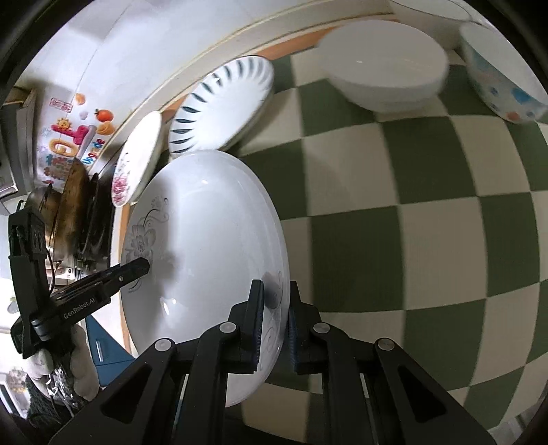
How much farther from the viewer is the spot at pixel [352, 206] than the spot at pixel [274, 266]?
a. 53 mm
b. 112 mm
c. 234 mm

a. 53 mm

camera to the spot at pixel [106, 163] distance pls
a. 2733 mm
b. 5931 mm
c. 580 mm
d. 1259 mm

c. 580 mm

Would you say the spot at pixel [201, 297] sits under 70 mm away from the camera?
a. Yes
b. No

b. No

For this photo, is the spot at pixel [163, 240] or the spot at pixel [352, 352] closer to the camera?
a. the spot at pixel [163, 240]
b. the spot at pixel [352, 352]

b. the spot at pixel [352, 352]

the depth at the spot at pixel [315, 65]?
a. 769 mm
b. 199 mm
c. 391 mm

b. 199 mm

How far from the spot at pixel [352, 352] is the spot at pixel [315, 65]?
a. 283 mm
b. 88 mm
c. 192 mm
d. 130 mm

a. 283 mm

